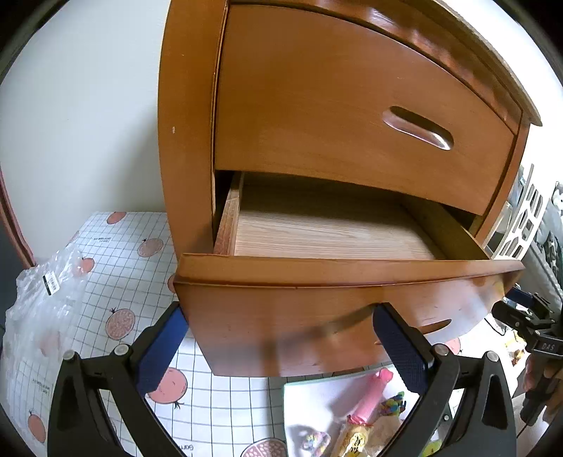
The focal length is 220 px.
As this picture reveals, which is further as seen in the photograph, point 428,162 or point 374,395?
point 374,395

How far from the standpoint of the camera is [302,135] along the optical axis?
0.521 ft

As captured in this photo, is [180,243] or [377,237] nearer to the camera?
[180,243]

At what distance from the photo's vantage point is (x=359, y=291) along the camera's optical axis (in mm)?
99

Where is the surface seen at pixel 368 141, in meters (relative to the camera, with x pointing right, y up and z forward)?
(0.077, 0.088, 0.163)

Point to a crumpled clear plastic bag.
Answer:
(42,292)

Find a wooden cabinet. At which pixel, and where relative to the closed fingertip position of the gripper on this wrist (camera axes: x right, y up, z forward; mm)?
(190, 116), offset (-68, 130, 4)

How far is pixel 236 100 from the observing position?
0.448 ft

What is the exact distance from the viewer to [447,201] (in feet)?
0.678

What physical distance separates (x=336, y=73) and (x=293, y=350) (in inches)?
8.12

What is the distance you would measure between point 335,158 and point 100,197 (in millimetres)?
738

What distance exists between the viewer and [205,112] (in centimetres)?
13.4

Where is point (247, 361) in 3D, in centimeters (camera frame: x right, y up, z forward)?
(-2.4, -8.9, 14.3)

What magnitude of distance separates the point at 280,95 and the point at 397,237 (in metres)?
0.283

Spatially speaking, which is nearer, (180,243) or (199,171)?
(199,171)

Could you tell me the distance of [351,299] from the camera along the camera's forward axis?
0.335 ft

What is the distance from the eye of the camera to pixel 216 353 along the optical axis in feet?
0.432

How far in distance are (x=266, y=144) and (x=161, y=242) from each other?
438 mm

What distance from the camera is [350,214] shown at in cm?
33.9
